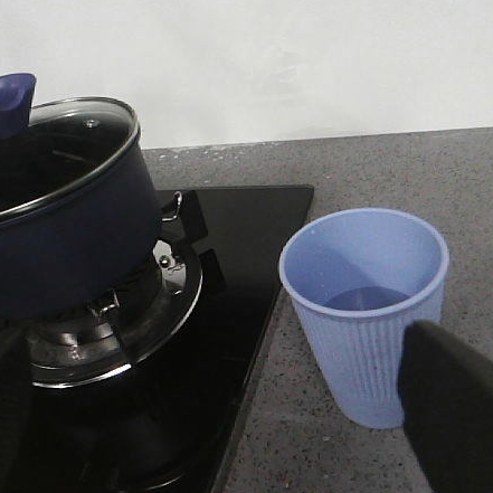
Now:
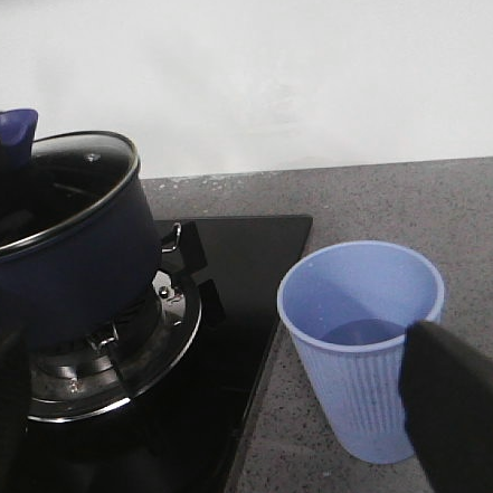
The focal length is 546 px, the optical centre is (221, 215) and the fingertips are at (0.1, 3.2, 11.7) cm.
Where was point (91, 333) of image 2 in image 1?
[91, 300]
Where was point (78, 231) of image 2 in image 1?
[77, 198]
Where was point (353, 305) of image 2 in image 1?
[356, 272]
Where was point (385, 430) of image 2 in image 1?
[385, 396]
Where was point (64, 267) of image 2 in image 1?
[63, 234]
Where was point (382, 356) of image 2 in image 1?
[384, 321]
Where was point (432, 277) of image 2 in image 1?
[436, 245]
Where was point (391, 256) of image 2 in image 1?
[396, 223]
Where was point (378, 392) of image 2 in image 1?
[379, 358]
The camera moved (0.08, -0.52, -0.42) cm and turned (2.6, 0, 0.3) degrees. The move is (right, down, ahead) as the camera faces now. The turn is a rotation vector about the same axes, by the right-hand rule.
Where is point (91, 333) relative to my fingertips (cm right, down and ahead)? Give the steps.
Same point in image 1: (91, 300)
Lens distortion: small
Without the rotation = (91, 300) rotated by (-2.6, 0, -0.3) degrees = (90, 326)
Shift in y = 326 - 333 = -7 px, too small to triangulate
Depth by eye: about 36.5 cm
Right of the camera = (x - centre x) * depth / focal length = (91 - 221) * 36.5 / 546 = -8.7 cm
Down from the camera = (y - centre y) * depth / focal length = (333 - 215) * 36.5 / 546 = 7.9 cm
From the fingertips = (right, down, depth) - fingertips = (-8.7, 7.9, 36.5) - (0.1, 3.2, 11.7) = (-8.8, 4.7, 24.8) cm
Between the fingers? no
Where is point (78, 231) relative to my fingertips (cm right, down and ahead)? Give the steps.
Same point in image 1: (77, 198)
Lens distortion: small
Without the rotation = (77, 198) rotated by (-2.6, 0, -0.3) degrees = (77, 224)
Shift in y = 224 - 231 = -7 px, too small to triangulate
Depth by eye: about 33.2 cm
Right of the camera = (x - centre x) * depth / focal length = (78 - 221) * 33.2 / 546 = -8.7 cm
Down from the camera = (y - centre y) * depth / focal length = (231 - 215) * 33.2 / 546 = 1.0 cm
From the fingertips = (right, down, depth) - fingertips = (-8.7, 1.0, 33.2) - (0.1, 3.2, 11.7) = (-8.8, -2.2, 21.5) cm
Between the fingers? no
